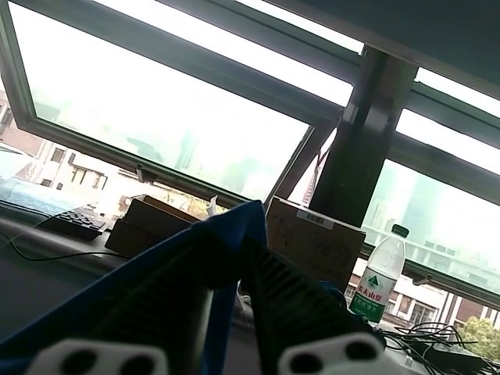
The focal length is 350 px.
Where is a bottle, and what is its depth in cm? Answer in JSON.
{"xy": [386, 261], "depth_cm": 71.8}
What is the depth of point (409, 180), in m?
0.978
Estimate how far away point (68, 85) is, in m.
0.925
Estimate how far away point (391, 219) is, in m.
0.993
